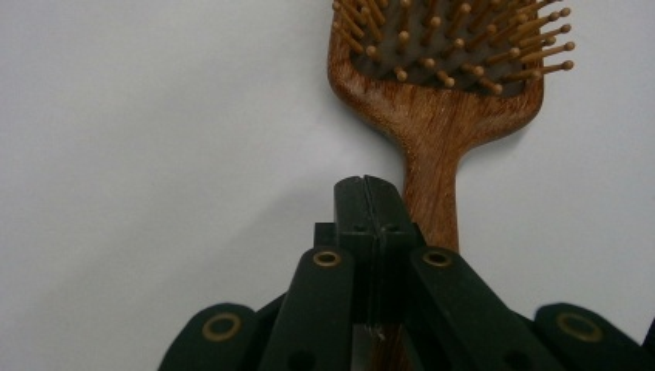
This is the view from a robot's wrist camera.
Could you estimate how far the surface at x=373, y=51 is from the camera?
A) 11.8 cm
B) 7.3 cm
A
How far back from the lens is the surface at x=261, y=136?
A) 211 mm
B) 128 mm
B
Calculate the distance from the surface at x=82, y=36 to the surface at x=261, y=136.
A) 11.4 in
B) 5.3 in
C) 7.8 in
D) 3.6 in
D
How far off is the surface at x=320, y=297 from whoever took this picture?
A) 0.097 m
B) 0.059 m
B
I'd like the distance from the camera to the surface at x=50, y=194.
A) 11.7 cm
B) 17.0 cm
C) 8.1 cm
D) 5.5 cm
A
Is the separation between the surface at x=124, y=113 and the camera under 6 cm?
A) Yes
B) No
B
